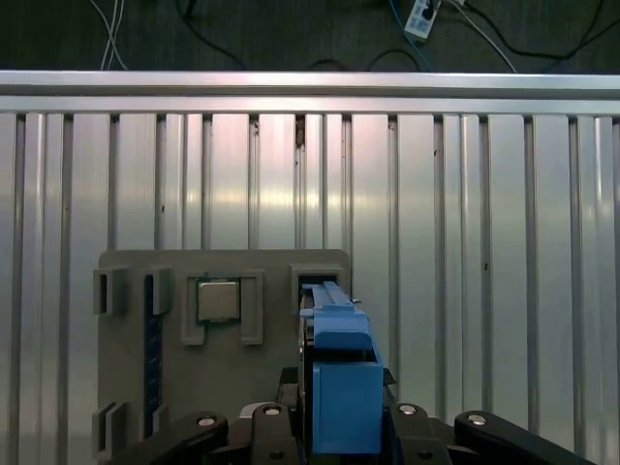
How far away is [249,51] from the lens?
1178 mm

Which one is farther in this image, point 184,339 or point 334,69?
point 334,69

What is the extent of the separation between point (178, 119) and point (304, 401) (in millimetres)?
282

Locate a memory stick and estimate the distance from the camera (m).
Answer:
(148, 350), 0.294 m

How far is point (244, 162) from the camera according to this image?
1.082 ft

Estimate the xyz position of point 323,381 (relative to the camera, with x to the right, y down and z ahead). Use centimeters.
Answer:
(0.5, 4.3, 11.4)

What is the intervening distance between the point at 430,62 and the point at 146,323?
1.194 m

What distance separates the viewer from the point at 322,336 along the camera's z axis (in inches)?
4.63

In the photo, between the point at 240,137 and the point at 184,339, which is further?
the point at 240,137

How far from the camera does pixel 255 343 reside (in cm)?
30.6

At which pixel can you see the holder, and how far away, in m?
(241,387), 0.314 m

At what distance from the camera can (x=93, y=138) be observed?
328 millimetres

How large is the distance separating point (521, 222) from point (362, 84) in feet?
0.598

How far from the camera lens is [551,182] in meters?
0.333

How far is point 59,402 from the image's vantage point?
32.0 centimetres

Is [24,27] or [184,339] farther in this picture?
[24,27]

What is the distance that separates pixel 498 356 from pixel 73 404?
0.363 metres

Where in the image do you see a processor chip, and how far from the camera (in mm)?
(219,301), 307 mm

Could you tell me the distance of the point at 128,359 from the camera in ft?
1.024

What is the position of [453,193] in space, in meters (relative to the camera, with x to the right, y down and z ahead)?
(0.126, -0.038, 0.332)
